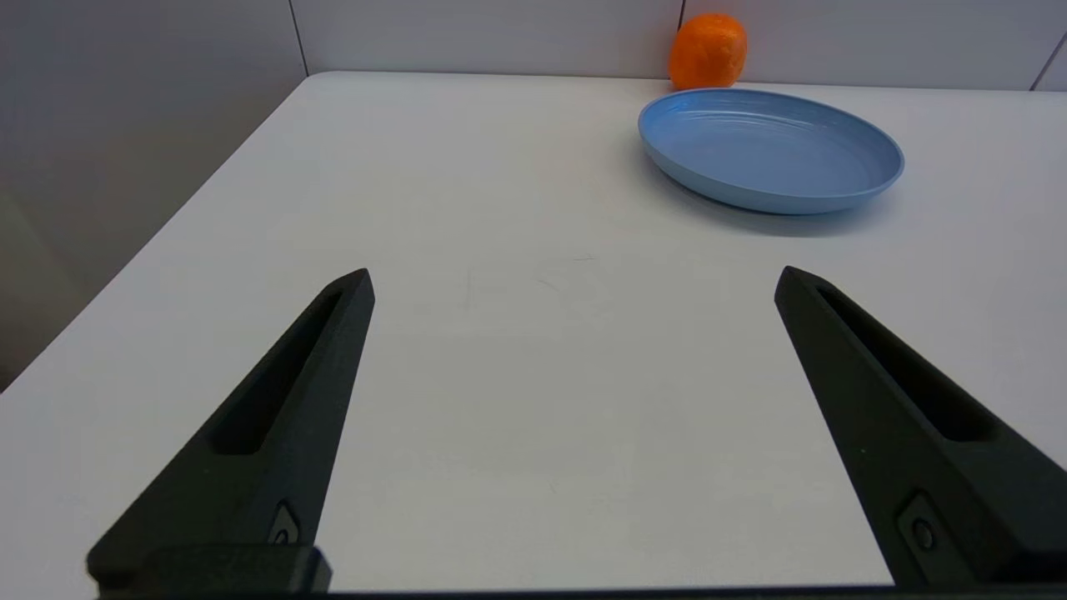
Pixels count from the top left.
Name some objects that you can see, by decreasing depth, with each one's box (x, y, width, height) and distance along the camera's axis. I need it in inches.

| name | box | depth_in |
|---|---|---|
| orange fruit | [669, 13, 79, 77] | 19.9 |
| blue plate | [639, 88, 265, 126] | 17.8 |

